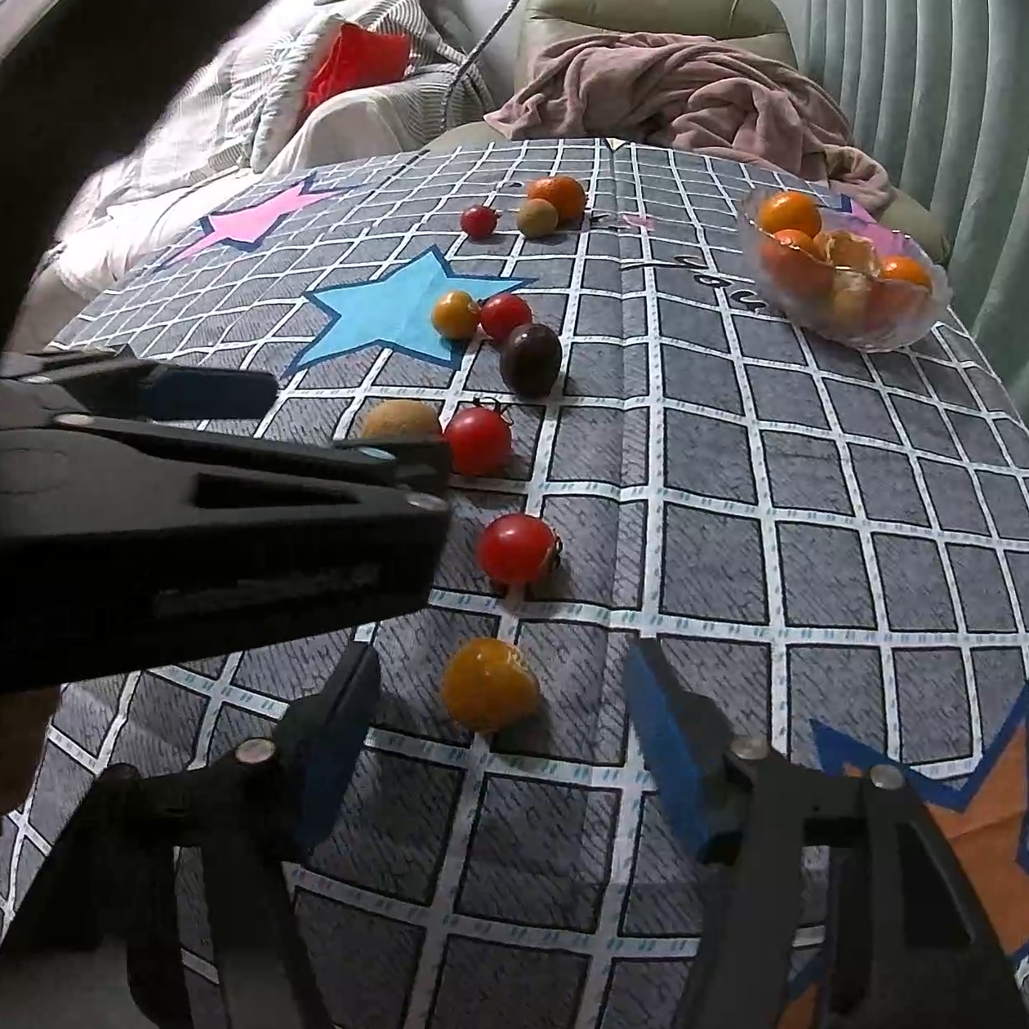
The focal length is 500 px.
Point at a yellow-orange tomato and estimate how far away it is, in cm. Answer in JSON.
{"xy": [490, 684], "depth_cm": 10.6}
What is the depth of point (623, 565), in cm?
14.2
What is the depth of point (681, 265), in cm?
24.7
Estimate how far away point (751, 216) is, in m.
0.211
